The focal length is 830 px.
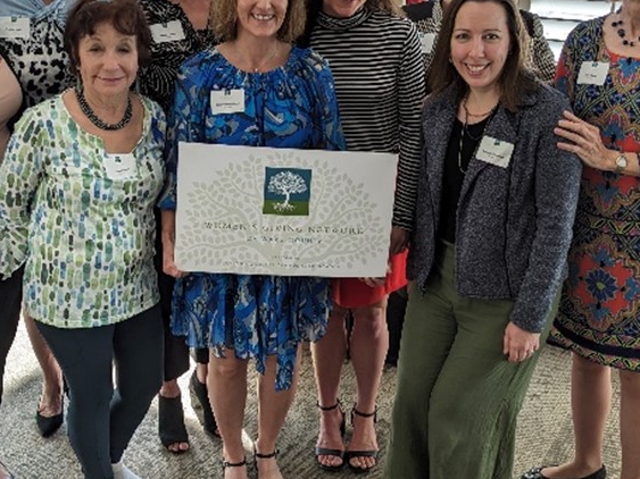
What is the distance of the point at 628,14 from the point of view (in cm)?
211

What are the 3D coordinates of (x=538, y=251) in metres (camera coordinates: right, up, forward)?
(0.52, -0.03, 1.99)

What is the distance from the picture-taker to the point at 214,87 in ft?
6.79

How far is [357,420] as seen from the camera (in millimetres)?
2751

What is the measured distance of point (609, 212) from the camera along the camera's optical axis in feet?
7.03

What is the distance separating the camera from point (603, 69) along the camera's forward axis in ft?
6.88

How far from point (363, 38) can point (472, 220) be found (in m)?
0.62

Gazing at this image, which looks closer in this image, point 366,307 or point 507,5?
point 507,5

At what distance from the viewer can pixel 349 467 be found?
8.90ft

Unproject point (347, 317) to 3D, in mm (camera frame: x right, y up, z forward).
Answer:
(91, -262, 2804)

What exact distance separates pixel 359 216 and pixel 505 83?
484mm

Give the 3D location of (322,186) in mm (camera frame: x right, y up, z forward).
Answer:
(5, 133, 2073)

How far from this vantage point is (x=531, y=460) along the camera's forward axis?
9.08 ft

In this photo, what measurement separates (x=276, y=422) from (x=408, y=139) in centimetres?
94

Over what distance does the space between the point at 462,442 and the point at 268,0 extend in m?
1.25

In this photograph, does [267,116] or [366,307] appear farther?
[366,307]

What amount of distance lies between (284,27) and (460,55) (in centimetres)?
47

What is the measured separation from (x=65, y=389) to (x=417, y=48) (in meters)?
1.67

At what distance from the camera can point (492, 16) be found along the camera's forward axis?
1947 millimetres

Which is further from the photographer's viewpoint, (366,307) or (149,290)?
(366,307)

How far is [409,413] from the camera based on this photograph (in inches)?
91.1
